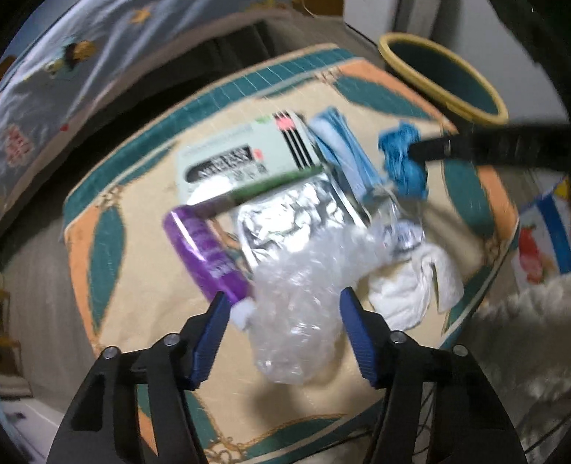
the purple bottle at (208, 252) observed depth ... 15.5 cm
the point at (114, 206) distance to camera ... 20.7 cm
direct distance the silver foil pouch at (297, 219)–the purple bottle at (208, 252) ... 7.3 cm
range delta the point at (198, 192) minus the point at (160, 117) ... -5.7 cm
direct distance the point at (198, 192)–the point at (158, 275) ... 8.3 cm
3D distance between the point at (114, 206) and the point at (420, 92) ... 42.1 cm
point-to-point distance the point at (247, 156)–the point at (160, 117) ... 16.5 cm
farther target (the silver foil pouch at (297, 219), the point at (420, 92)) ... the point at (420, 92)
